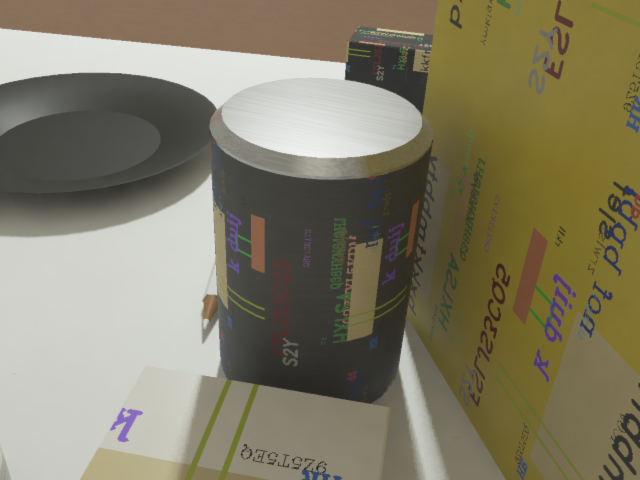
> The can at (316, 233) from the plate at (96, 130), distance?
Roughly 0.295 m.
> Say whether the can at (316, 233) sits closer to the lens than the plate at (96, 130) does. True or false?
True.
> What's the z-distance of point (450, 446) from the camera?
Roughly 0.249 m.
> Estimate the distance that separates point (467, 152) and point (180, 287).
Roughly 0.154 m.
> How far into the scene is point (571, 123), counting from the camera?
Roughly 0.179 m.
